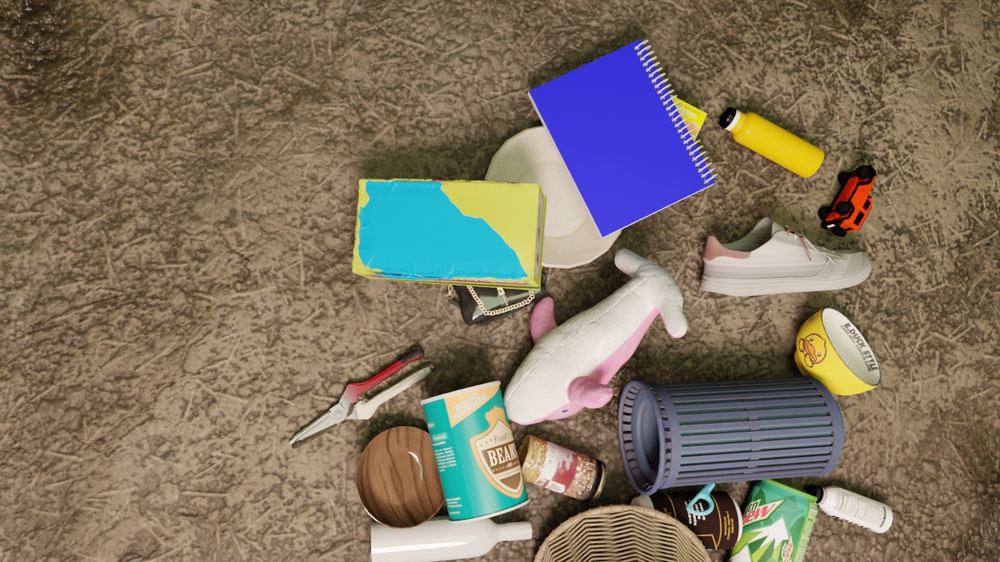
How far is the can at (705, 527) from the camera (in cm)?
91.9
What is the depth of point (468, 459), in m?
0.804
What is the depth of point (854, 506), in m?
0.953
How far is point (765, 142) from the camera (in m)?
0.955
